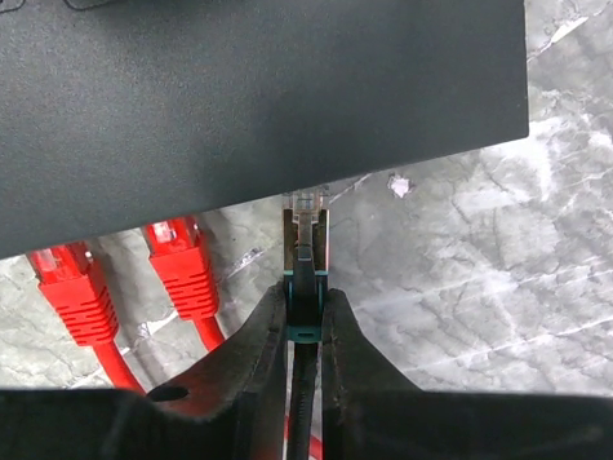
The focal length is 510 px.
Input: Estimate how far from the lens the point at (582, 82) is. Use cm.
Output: 13.0
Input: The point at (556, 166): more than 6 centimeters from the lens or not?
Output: yes
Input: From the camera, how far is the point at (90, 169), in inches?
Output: 4.3
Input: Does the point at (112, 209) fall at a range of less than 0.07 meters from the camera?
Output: no
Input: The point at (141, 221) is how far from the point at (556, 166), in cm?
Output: 11.0
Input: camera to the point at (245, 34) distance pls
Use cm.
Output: 9.8
